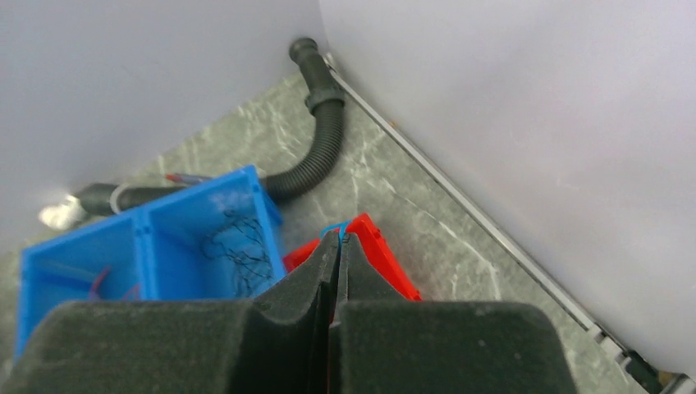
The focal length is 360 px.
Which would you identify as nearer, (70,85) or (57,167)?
(70,85)

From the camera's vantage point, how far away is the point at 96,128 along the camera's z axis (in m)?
0.52

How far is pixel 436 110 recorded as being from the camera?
492 millimetres

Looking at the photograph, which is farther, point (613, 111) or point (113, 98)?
point (113, 98)

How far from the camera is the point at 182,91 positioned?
0.56 metres

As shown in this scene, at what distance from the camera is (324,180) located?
0.56m

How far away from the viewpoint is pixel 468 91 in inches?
16.15

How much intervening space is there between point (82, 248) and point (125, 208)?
0.09 meters

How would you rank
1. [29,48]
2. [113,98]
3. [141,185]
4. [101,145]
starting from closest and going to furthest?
[29,48] < [113,98] < [101,145] < [141,185]

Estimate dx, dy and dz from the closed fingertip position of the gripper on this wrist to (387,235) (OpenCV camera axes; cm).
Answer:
(5.4, 3.9, 36.7)

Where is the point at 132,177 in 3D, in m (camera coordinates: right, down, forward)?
(-0.379, -0.030, 0.604)

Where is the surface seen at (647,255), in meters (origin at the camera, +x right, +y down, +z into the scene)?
(0.280, 0.057, 0.335)

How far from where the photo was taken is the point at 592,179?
0.34 metres

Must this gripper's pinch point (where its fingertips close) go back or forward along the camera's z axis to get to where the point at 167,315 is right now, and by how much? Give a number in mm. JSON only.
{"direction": "back", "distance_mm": 117}

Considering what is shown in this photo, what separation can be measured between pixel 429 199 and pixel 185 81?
420 millimetres

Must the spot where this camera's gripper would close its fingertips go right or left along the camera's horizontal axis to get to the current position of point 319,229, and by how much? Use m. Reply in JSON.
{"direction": "left", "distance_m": 0.046}

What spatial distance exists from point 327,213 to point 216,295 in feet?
0.64

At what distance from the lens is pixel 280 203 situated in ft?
1.82

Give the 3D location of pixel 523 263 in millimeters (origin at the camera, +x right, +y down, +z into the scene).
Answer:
(232, 93, 486)

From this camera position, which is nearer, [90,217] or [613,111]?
[613,111]

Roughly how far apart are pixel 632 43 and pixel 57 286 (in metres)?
0.65

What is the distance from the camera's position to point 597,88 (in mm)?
277

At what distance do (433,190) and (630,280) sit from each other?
259mm

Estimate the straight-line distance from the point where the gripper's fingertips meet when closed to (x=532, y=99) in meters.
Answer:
0.28

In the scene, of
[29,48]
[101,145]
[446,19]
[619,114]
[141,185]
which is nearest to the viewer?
[619,114]

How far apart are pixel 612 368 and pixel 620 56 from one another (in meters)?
0.37

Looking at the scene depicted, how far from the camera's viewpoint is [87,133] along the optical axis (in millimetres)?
518
